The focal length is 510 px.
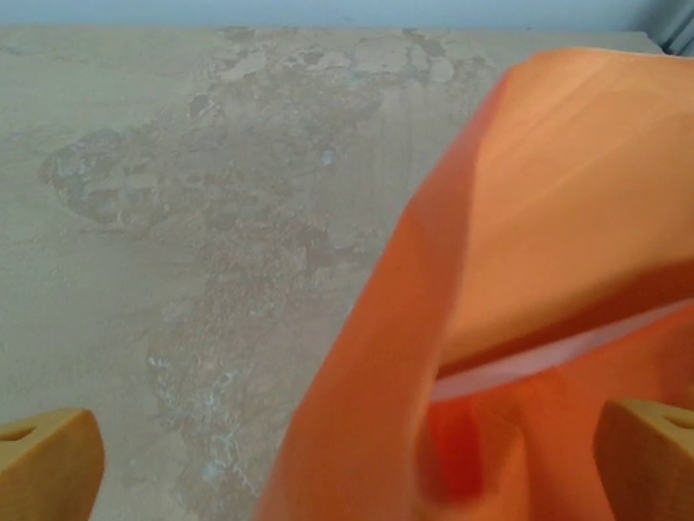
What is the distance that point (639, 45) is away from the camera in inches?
23.72

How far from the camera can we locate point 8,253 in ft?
0.848

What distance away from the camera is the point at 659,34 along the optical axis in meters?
0.675

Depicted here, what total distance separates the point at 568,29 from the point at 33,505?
0.746m

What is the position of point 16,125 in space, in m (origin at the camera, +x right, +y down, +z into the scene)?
(-0.202, -0.082, 0.304)

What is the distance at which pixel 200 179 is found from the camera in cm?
31.7

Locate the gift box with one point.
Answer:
[568, 353]

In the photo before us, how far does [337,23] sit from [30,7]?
0.273m

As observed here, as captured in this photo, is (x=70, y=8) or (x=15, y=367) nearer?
(x=15, y=367)

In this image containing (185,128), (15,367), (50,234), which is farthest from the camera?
(185,128)

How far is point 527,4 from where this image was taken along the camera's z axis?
1.934 ft

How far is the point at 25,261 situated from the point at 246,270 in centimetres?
11.3

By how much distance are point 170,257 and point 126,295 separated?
0.031 metres

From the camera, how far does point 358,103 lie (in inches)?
15.69

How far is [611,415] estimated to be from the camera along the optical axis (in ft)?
0.297

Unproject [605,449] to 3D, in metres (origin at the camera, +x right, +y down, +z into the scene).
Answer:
(0.047, 0.034, 0.094)

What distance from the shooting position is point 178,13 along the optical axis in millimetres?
441

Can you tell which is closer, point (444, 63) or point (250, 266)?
point (250, 266)
